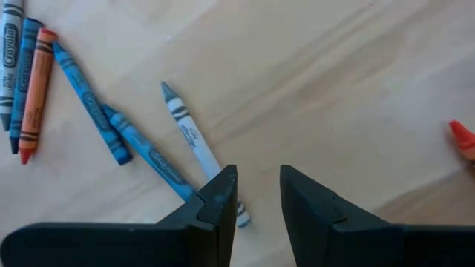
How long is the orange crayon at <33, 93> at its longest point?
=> 0.091 m
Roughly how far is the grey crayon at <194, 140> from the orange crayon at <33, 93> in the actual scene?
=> 0.115 m
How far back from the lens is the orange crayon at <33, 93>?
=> 0.155 m
